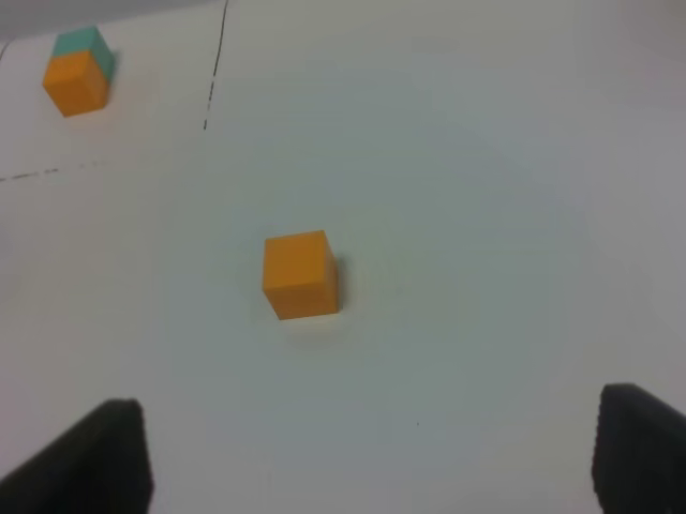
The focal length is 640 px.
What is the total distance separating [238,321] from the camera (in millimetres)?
440

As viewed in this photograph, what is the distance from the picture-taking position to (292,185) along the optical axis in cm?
50.8

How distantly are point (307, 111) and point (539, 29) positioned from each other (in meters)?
0.21

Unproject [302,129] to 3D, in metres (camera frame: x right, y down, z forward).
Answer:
(-0.032, -0.112, 0.545)

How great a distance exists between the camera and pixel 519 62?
0.54 m

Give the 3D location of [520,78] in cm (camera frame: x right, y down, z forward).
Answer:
(14.7, -14.9, 53.1)

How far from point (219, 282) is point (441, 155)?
19.3 centimetres

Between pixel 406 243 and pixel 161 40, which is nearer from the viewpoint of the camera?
pixel 406 243

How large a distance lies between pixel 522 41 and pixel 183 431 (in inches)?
16.51

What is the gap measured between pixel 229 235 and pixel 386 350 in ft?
0.52

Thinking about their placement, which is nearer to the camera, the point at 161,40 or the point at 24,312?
the point at 24,312

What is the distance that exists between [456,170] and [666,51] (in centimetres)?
20.3

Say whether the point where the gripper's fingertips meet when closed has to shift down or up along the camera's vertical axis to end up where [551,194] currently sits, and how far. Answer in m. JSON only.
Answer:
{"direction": "up", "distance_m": 0.078}

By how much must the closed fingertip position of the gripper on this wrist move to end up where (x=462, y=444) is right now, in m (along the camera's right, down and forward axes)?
(0.063, 0.072, 0.243)

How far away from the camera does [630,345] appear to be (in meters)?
0.38

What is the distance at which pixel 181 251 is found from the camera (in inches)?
19.20

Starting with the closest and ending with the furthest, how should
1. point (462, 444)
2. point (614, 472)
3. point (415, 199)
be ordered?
point (614, 472) → point (462, 444) → point (415, 199)

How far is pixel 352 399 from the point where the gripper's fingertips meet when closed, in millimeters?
277

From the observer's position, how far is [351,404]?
1.278 feet

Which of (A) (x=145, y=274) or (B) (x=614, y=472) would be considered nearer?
(B) (x=614, y=472)

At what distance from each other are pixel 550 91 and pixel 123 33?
439mm

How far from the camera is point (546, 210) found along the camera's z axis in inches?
17.64

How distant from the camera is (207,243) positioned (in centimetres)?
48.8

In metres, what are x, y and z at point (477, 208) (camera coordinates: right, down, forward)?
(0.097, -0.038, 0.460)

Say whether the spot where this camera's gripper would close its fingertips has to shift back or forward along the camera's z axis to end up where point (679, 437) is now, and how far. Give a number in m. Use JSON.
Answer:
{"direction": "back", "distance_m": 0.026}

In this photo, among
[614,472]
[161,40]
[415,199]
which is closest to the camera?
[614,472]

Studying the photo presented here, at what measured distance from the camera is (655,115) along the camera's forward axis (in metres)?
0.48
